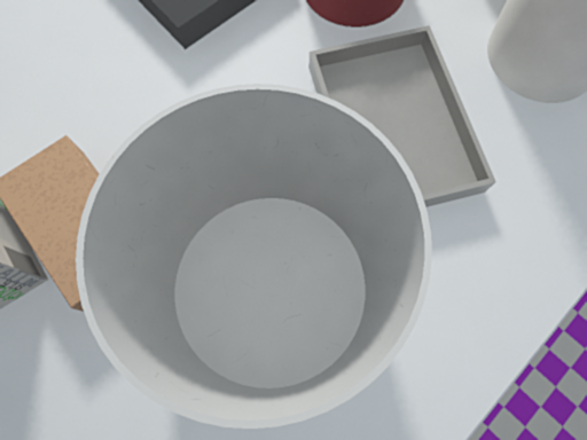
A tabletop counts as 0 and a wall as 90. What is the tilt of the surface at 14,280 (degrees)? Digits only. 90
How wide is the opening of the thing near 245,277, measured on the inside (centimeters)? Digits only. 15.0
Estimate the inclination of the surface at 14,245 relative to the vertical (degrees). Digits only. 0
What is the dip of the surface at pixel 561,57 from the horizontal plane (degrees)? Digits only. 87
